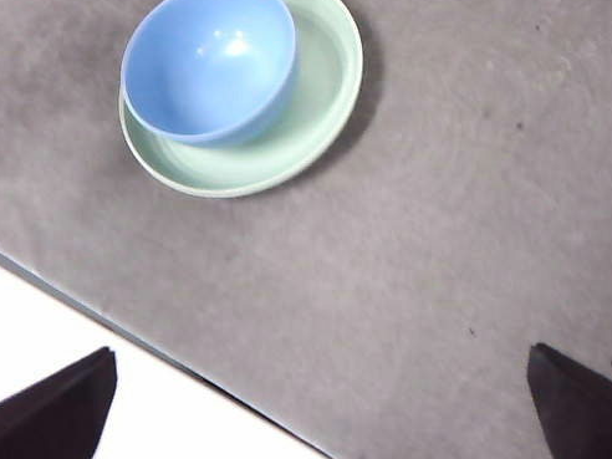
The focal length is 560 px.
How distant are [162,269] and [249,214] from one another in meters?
0.077

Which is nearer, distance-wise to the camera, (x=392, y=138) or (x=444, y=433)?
(x=444, y=433)

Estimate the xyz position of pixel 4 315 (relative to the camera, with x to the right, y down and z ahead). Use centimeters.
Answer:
(-23.3, 6.7, 44.4)

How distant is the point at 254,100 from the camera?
445mm

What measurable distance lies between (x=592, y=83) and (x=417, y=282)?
7.35 inches

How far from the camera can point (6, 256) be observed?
1.526ft

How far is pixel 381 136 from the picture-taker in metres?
0.412

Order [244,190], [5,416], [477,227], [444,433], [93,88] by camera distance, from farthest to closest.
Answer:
1. [93,88]
2. [244,190]
3. [477,227]
4. [444,433]
5. [5,416]

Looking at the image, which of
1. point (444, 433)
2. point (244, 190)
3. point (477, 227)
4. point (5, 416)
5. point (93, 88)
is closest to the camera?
point (5, 416)

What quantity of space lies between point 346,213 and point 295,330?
9.0 centimetres

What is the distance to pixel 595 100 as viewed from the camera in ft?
1.255

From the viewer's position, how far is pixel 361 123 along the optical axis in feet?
1.382

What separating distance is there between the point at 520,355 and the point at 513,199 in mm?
102

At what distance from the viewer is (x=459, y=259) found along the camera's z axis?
36.8 cm

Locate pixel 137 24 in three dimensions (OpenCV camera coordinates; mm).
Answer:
(-153, -186, 515)

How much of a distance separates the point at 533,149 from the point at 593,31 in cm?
10.3

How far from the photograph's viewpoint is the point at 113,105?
0.490 m

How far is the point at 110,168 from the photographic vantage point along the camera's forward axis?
0.468m

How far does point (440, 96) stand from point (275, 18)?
0.450 feet

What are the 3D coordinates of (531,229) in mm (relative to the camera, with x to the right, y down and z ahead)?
(148, 0, 363)

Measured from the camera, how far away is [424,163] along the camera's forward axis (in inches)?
15.60

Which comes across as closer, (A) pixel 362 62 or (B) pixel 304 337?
(B) pixel 304 337

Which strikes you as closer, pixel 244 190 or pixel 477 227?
pixel 477 227
